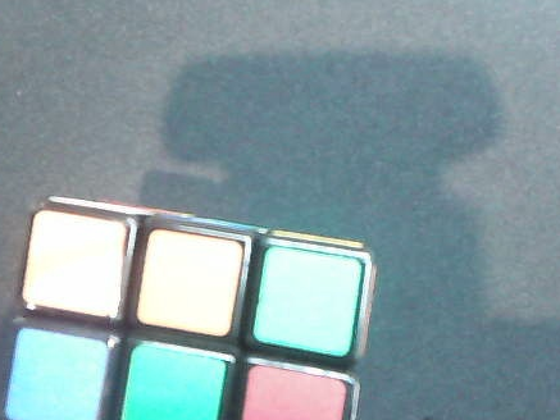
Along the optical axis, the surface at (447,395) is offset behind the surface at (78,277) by 5.3 cm.
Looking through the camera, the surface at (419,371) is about 14.5 cm away.
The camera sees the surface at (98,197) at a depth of 15.0 cm.
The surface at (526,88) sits 14.5 cm from the camera.
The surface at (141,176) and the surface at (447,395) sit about 9.4 cm from each other.
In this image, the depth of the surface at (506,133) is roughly 14.5 cm.
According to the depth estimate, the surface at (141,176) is 15.0 cm from the camera.
